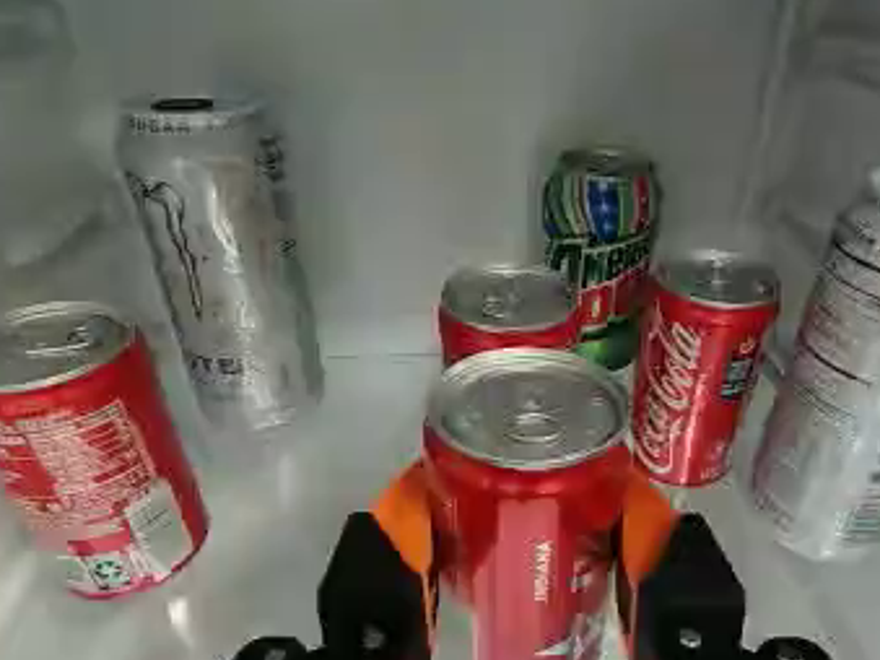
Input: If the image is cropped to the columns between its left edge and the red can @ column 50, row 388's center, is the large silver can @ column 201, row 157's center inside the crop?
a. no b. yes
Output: a
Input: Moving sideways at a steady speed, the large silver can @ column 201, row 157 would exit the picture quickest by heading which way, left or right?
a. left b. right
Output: a
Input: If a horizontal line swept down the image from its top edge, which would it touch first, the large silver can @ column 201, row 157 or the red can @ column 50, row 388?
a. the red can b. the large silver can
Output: b
